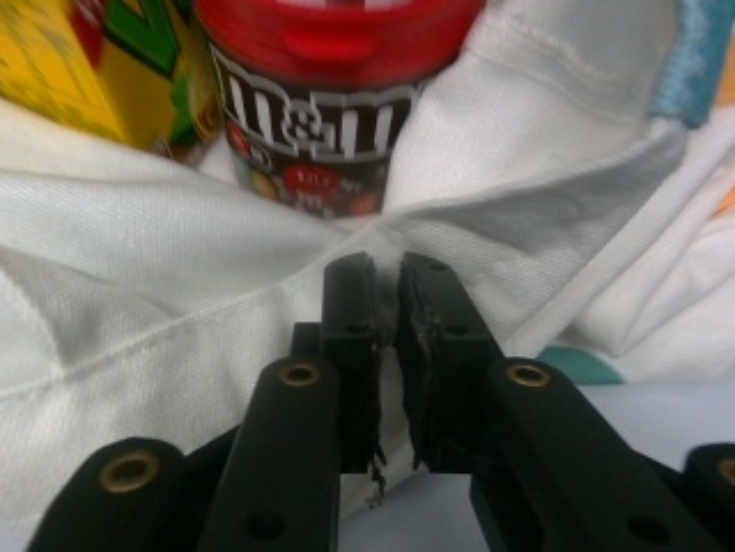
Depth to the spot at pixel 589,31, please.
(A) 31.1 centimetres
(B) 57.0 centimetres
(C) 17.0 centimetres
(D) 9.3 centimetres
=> D
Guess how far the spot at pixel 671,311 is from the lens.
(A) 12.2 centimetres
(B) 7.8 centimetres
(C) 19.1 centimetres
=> A
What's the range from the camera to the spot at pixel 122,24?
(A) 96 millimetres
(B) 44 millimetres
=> A
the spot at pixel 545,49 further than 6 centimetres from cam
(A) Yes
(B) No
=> A
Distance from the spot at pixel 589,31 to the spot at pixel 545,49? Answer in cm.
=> 0.8 centimetres
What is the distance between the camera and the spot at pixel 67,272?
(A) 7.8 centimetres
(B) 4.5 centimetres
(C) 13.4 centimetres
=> A
